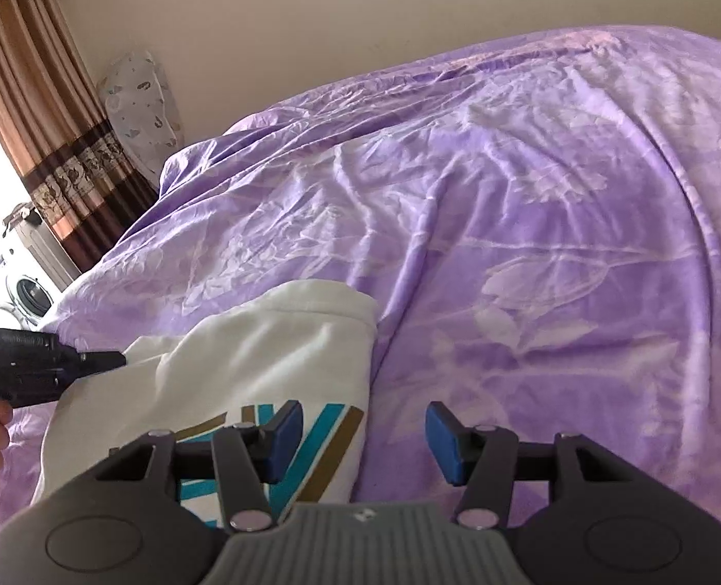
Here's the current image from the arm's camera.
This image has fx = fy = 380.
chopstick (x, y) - not in frame
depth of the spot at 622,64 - 0.468 m
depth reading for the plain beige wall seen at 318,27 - 1.363 m
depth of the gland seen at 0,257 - gland not found
